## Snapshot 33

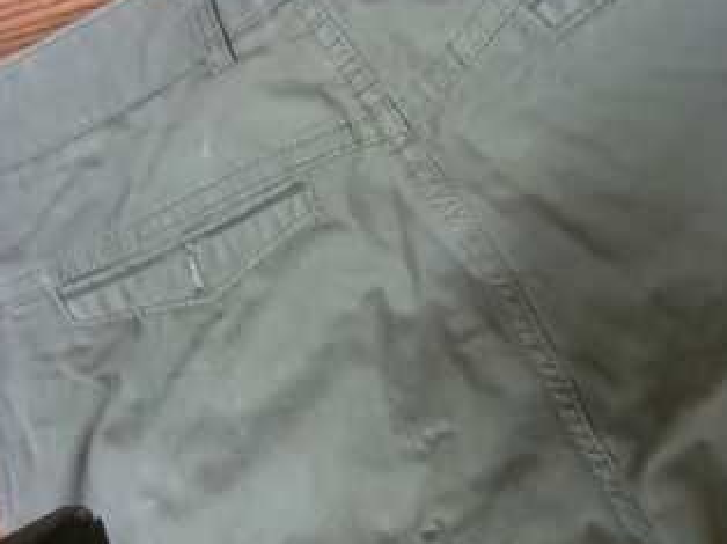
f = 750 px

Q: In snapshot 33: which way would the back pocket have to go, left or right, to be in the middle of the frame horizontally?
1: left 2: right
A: 2
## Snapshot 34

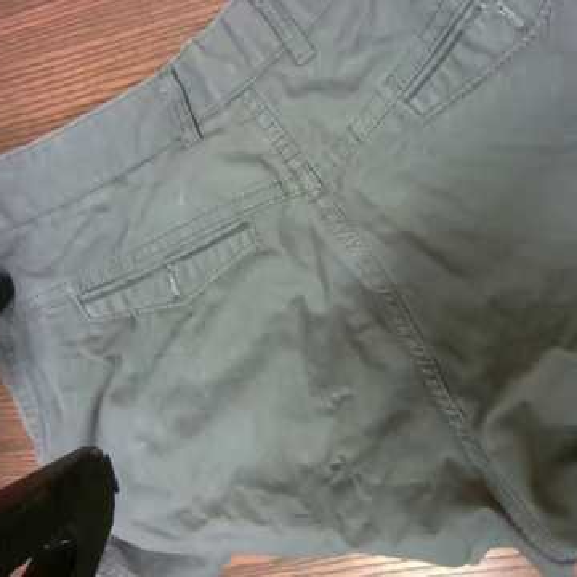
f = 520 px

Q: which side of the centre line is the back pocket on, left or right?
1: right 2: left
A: 2
